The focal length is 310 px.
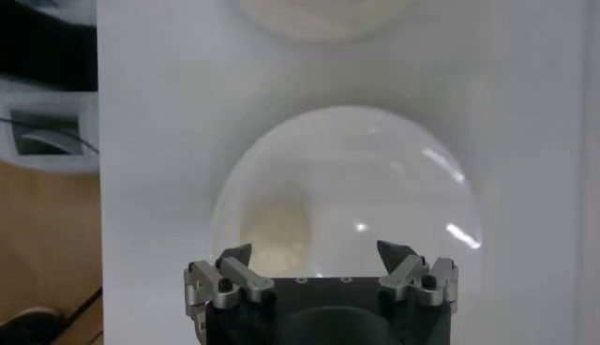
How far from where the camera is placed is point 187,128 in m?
0.35

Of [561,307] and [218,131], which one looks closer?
[218,131]

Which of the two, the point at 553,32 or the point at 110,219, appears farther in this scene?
the point at 553,32

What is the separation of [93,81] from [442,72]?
0.84 meters

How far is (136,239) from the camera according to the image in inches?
13.70

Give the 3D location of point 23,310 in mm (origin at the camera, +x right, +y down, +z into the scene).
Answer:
(-931, 442, 1024)

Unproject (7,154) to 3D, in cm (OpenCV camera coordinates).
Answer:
(-77.3, -6.3, 80.3)

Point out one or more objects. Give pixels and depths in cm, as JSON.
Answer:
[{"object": "pale bun", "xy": [274, 227], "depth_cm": 35.2}, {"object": "plate", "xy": [375, 169], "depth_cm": 36.0}]

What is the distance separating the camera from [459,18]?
37.3cm

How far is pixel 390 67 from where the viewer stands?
0.37m

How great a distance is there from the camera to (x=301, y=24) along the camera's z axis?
35.5cm

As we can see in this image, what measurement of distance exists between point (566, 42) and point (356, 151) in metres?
0.30

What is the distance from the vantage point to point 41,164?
0.83 m

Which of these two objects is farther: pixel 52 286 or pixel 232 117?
pixel 52 286

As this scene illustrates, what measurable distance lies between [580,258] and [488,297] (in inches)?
5.11

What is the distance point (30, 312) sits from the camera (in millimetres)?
1012

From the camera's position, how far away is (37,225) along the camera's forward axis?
1014 mm

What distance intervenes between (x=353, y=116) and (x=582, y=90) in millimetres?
301
